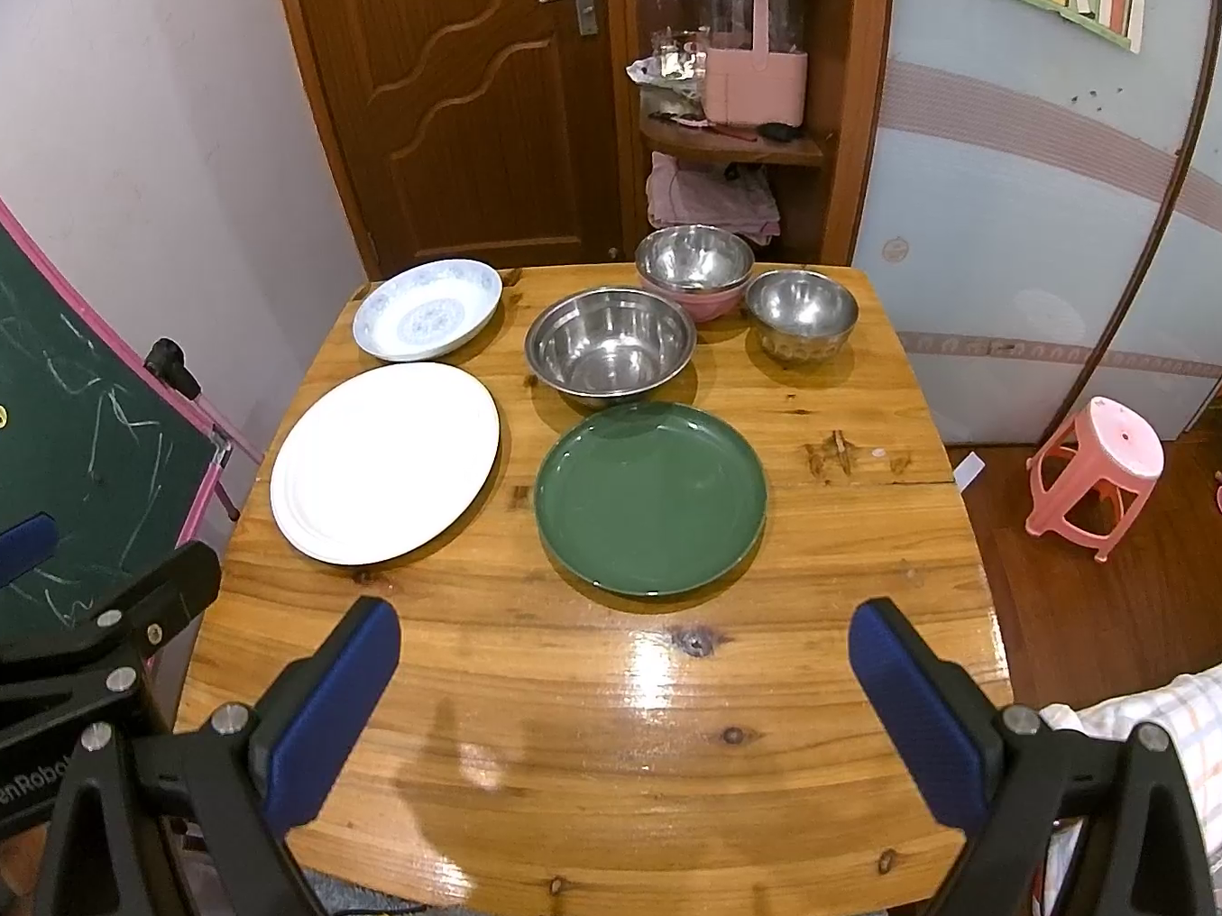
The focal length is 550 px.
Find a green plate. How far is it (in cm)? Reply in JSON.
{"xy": [649, 499], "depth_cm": 42.6}
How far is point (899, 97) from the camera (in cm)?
63.5
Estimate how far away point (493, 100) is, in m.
1.228
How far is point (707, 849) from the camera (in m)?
0.266
